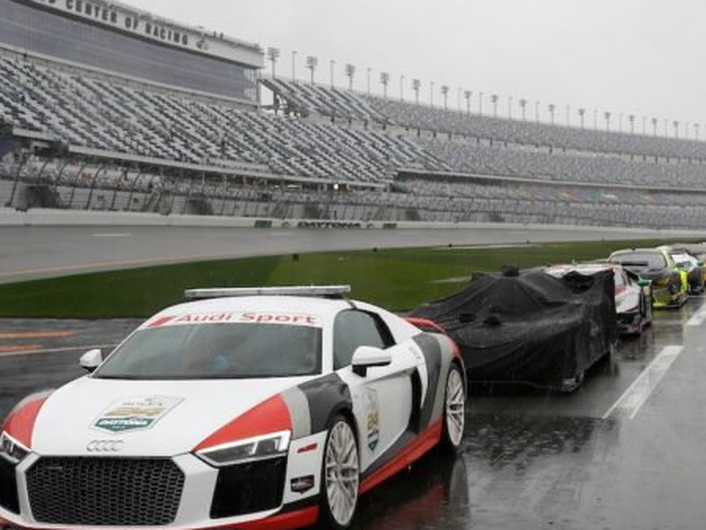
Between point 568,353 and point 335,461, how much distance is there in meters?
5.42

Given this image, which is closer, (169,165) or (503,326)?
(503,326)

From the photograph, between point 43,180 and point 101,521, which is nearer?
point 101,521

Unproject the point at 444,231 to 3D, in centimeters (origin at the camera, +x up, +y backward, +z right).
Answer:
(230, -7357, 638)

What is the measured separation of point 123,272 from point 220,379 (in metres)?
27.0

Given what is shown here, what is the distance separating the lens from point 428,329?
868cm

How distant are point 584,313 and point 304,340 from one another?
5.64 meters

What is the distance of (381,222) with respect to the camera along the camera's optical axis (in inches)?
2761

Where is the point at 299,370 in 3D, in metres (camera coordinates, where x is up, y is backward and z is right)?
(-0.64, -6.42, -0.32)

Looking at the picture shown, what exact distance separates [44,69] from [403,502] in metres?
75.0

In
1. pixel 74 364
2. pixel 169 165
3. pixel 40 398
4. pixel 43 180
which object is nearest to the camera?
pixel 40 398

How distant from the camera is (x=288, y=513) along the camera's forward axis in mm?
5537

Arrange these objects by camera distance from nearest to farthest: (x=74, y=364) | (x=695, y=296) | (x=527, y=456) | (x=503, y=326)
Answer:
(x=527, y=456) < (x=503, y=326) < (x=74, y=364) < (x=695, y=296)

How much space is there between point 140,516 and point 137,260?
34.3 meters

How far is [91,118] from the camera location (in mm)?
71166

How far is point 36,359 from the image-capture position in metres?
14.4

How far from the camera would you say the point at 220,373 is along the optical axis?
21.2 ft

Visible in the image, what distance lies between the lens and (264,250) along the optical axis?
46.6 meters

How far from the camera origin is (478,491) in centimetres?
700

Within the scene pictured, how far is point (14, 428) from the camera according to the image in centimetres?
583

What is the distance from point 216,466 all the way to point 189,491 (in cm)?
18

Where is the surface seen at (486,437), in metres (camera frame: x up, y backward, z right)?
(-1.45, -8.83, 1.12)

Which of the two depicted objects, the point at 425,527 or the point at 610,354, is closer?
the point at 425,527
